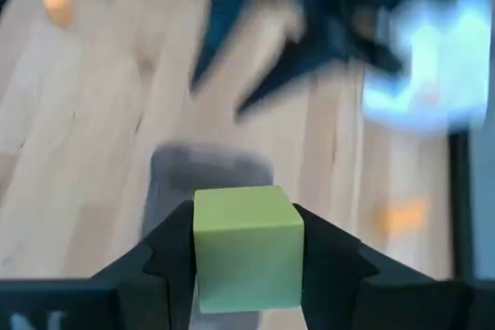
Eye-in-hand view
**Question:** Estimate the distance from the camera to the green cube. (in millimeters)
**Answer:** 80

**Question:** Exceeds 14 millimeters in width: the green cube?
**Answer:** Yep.

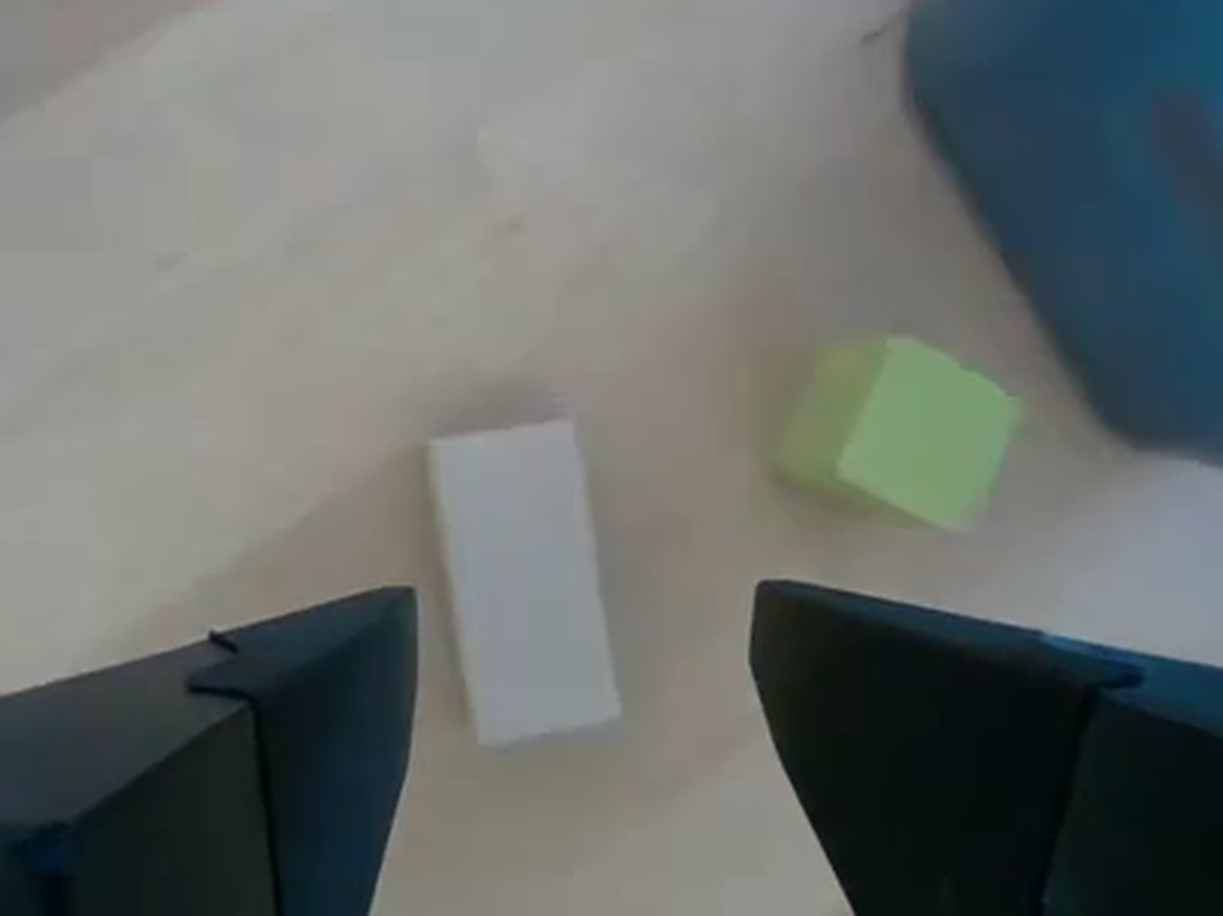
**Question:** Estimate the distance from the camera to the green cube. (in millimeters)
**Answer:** 185

